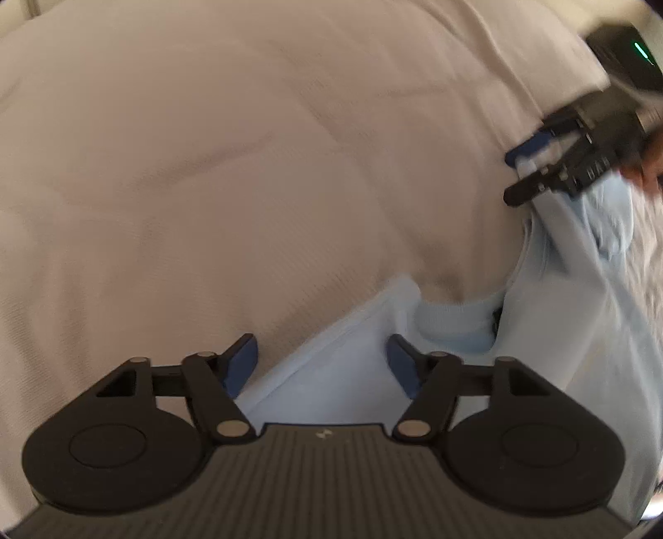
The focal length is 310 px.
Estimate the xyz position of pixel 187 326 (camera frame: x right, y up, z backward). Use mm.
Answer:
(-79, -33, -162)

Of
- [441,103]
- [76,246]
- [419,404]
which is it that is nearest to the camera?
[419,404]

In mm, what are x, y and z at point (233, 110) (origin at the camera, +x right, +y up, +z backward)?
(-79, 136, -233)

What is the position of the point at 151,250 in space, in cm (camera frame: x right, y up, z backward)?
(-11.0, 1.1, -17.2)

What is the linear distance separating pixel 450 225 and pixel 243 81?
0.231 m

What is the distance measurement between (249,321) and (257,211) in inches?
2.95

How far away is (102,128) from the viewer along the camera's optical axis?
0.625ft

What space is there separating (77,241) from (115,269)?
3.8 centimetres

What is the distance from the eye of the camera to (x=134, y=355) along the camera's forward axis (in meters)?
0.146

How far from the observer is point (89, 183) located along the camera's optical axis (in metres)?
0.170

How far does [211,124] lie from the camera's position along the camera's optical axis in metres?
0.222

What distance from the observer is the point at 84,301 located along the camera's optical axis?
145mm

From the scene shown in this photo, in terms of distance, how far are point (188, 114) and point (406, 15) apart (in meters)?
0.374

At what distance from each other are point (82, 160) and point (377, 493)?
267 mm

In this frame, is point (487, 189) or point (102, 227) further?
point (487, 189)

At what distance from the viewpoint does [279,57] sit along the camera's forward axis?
27.2 centimetres

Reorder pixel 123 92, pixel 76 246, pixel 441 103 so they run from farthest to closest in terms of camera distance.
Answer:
pixel 441 103 > pixel 123 92 > pixel 76 246

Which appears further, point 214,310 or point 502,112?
point 502,112

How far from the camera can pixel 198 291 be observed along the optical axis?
17.1 centimetres

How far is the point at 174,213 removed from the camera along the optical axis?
0.187 meters

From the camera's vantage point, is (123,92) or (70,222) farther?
(123,92)

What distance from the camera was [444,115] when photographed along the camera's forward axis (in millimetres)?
288

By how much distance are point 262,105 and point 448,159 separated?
17.9 cm
